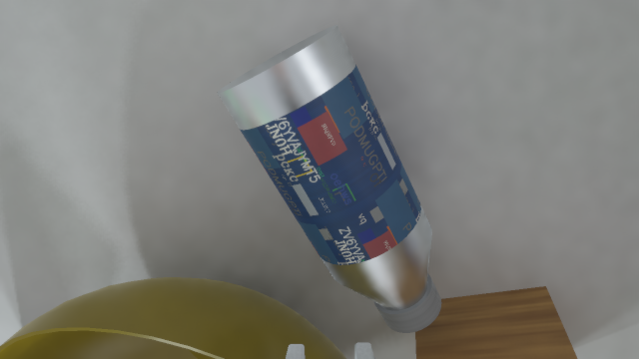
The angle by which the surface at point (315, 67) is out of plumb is 47 deg.
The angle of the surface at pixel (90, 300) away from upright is 16 deg.
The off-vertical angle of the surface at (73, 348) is 36 deg.
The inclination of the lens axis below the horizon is 58 deg.
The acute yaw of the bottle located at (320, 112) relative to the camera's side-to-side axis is 62 deg.
